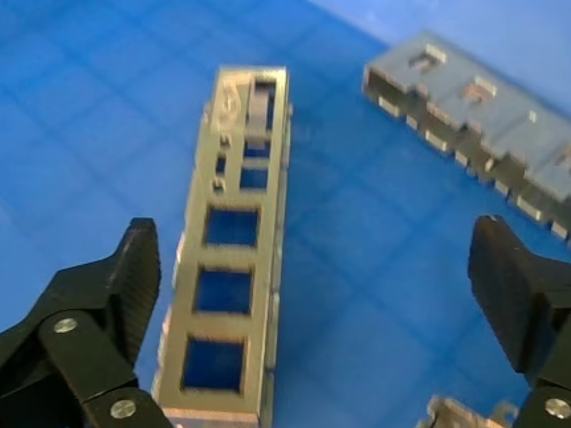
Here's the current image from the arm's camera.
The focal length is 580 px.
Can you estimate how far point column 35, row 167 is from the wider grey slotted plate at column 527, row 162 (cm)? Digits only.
17.7
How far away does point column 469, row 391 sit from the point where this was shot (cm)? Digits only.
16.4
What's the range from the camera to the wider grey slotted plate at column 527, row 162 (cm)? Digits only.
19.2
